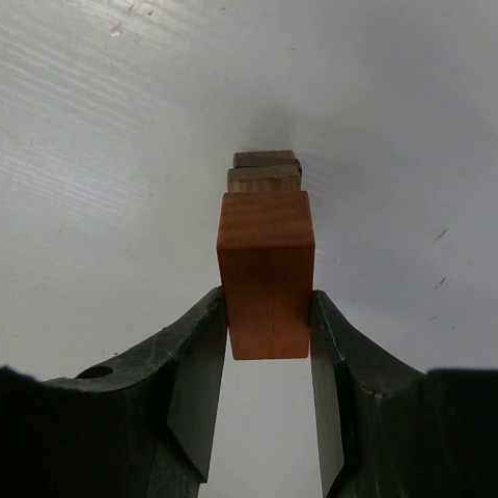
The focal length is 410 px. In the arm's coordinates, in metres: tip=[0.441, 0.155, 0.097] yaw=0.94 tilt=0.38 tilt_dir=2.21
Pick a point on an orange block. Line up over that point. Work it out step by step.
Orange block: pixel (266, 272)
Where the gripper would land: (268, 298)
Gap right in the picture ~ -0.001 m
Gap up in the picture ~ 0.019 m
Picture right, in the arm's axes = (cos(yaw), sin(yaw)) = (cos(0.94), sin(0.94)) = (0.590, 0.808)
Picture up, in the arm's axes = (-sin(yaw), cos(yaw)) = (-0.808, 0.590)
Move = gap right * picture right + gap up * picture up = -0.001 * (0.590, 0.808) + 0.019 * (-0.808, 0.590) = (-0.016, 0.010) m
Goal = tip + move = (0.441, 0.155) + (-0.016, 0.010) = (0.425, 0.165) m
Length of the move = sqrt((-0.016)**2 + 0.010**2) = 0.019 m
Lined up before the move (within 0.02 m)? 0.019 < 0.02, so yes
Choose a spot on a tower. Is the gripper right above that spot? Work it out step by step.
Tower: pixel (266, 171)
Where the gripper would land: (268, 298)
Gap right in the picture ~ 0.003 m
Gap up in the picture ~ 0.035 m
Picture right, in the arm's axes = (cos(yaw), sin(yaw)) = (cos(0.94), sin(0.94)) = (0.590, 0.808)
Picture up, in the arm's axes = (-sin(yaw), cos(yaw)) = (-0.808, 0.590)
Move = gap right * picture right + gap up * picture up = 0.003 * (0.590, 0.808) + 0.035 * (-0.808, 0.590) = (-0.027, 0.023) m
Goal = tip + move = (0.441, 0.155) + (-0.027, 0.023) = (0.414, 0.178) m
Length of the move = sqrt((-0.027)**2 + 0.023**2) = 0.035 m
Lined up (within 0.02 m)? 0.035 >= 0.02, so no
